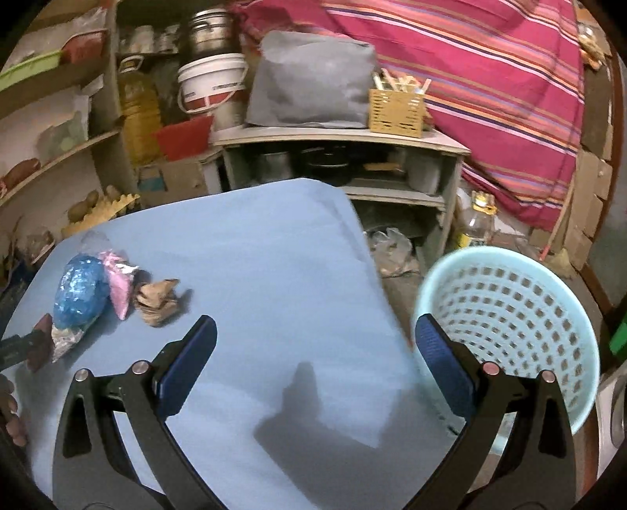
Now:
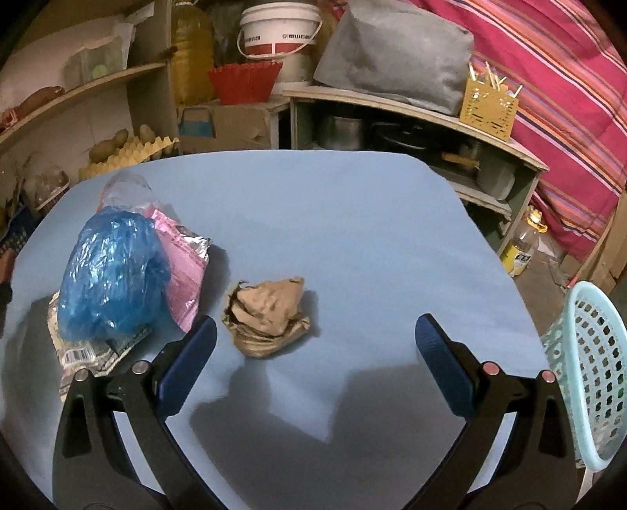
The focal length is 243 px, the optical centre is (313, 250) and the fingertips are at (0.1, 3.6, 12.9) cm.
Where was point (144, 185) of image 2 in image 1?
[104, 238]
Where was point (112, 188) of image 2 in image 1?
[84, 241]
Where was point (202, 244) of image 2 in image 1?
[132, 269]
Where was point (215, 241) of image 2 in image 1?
[145, 268]
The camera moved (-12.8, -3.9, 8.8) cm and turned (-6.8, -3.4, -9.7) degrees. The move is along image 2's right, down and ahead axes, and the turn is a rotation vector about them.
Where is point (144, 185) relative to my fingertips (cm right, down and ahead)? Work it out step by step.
Same point in image 1: (104, 238)
Lens distortion: too large to triangulate
Depth by eye ≈ 19.9 cm
Right of the camera ≈ -17.4 cm
Down from the camera ≈ -6.6 cm
Offset = (right, down, depth) − fingertips = (-17.4, -6.6, 19.9) − (0.1, 3.6, 12.9) = (-17.5, -10.2, 7.0) cm
Between the fingers? no
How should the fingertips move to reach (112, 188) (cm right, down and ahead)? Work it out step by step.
Same point in image 1: (84, 241)
Lens distortion: too large to triangulate
Depth by eye ≈ 16.9 cm
Right of the camera ≈ -19.5 cm
Down from the camera ≈ -6.0 cm
Offset = (right, down, depth) − fingertips = (-19.5, -6.0, 16.9) − (0.1, 3.6, 12.9) = (-19.6, -9.6, 4.0) cm
Between the fingers? no
